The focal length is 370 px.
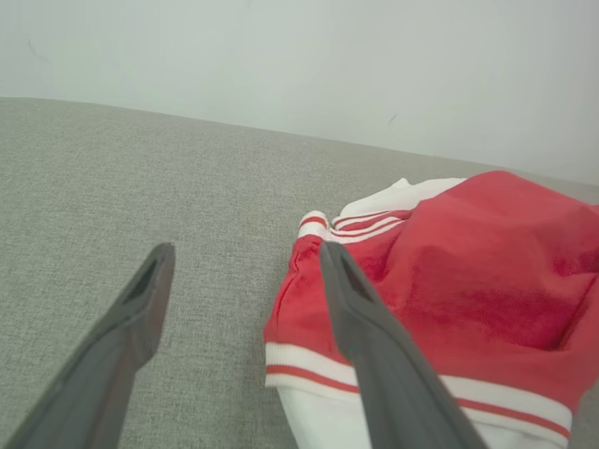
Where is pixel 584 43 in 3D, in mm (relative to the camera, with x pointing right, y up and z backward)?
(446, 285, -623)

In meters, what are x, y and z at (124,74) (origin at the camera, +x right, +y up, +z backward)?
(-0.278, 0.241, -0.541)

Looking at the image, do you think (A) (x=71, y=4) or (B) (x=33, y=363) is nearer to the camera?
(B) (x=33, y=363)

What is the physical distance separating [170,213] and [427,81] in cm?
52.8

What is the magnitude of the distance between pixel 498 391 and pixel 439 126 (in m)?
0.577

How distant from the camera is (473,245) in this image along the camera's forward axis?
0.676 ft

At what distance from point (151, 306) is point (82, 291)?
13.3 cm

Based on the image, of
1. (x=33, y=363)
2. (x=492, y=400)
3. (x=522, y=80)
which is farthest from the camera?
(x=522, y=80)

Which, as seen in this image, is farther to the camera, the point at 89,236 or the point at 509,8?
the point at 509,8

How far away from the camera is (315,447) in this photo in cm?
13.4

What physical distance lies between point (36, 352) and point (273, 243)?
0.503 ft

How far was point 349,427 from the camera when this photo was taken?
0.464 ft

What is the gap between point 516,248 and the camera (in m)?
0.215

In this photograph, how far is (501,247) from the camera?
0.212 meters

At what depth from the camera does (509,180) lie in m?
0.287

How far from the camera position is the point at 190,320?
18.6cm

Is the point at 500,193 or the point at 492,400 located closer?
the point at 492,400

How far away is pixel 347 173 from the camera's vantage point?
37.0 centimetres

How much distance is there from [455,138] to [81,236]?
64.7 centimetres

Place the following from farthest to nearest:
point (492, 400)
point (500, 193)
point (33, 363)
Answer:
point (500, 193), point (492, 400), point (33, 363)

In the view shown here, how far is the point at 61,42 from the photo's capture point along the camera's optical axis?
50.2cm

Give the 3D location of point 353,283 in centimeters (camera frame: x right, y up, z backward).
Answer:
(1.3, -1.5, -9.1)

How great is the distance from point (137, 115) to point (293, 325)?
0.350 m
